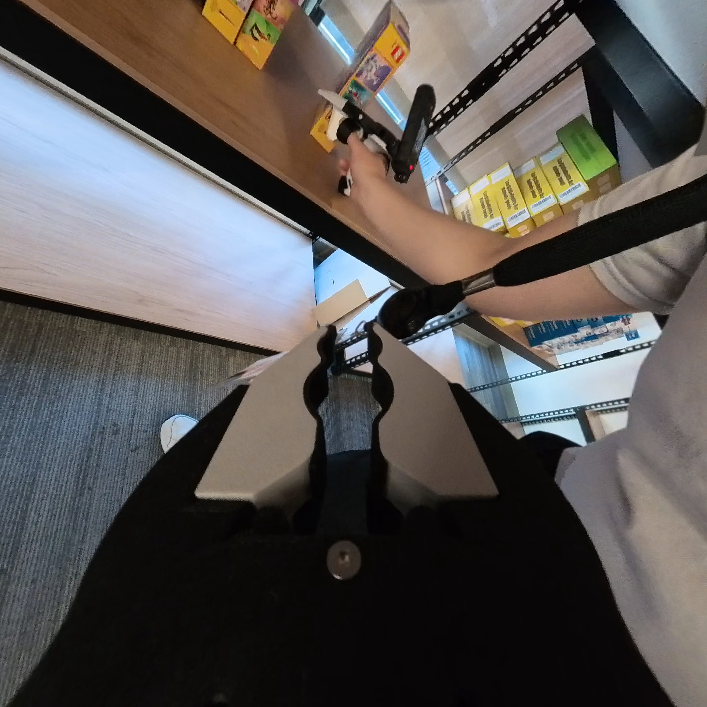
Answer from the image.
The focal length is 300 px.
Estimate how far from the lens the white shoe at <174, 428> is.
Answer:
~79.8 centimeters.
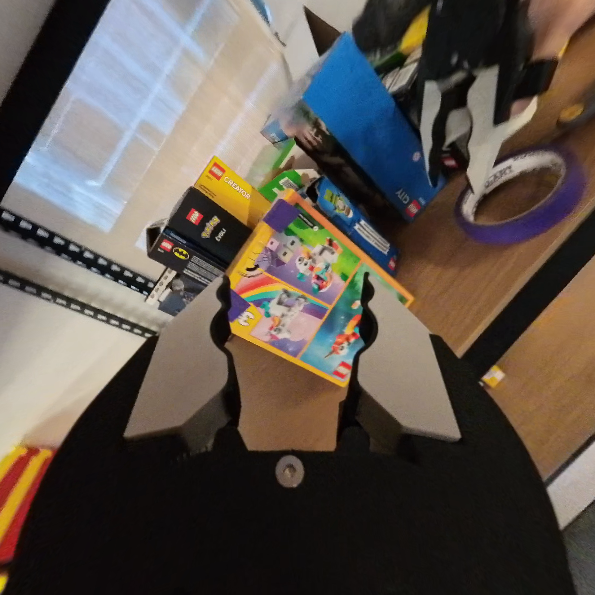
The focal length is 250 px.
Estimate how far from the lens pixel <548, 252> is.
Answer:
~22.2 centimeters.
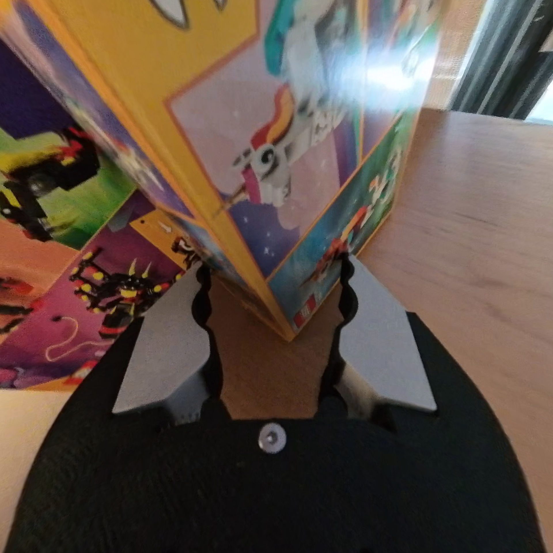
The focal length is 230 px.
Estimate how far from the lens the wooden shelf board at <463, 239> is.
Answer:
~17.2 centimeters.
